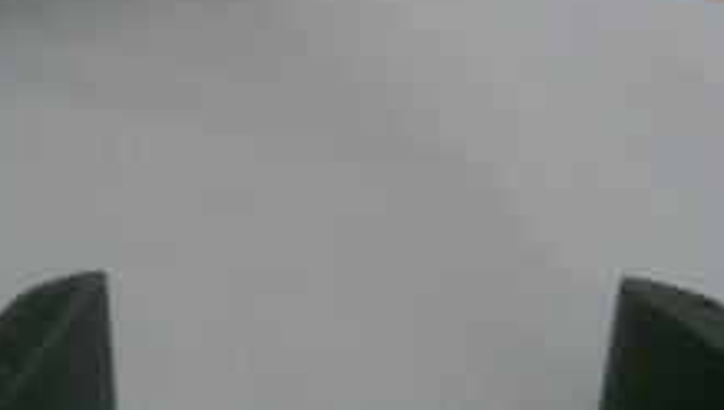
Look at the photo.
Taking depth into account, the spot at (100, 249) and the spot at (431, 309) are 115 mm apart.
Depth comparison of the spot at (699, 325) and the spot at (64, 71): the farther is the spot at (64, 71).
distance from the spot at (600, 233) to the spot at (699, 325) is roughly 203 mm
The scene depth at the spot at (100, 249) is 240 mm.
The z-distance from the camera to the spot at (600, 233) is 283 mm.
Looking at the spot at (609, 408) and the spot at (563, 325), the camera sits closer to the spot at (609, 408).
The depth of the spot at (431, 309) is 244 mm.
